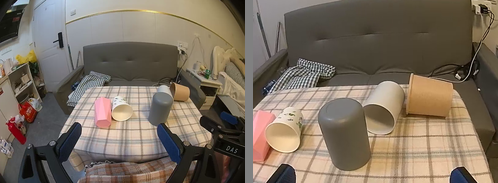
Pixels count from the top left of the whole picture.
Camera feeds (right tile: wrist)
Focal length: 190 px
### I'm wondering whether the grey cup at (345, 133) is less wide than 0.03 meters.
Nope.

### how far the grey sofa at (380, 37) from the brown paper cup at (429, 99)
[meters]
0.739 meters.

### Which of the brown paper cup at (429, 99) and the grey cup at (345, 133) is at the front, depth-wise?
The grey cup.

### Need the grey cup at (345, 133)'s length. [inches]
4.5 inches.

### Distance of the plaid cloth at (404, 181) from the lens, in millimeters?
264 millimeters.

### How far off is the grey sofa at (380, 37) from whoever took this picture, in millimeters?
966 millimeters.

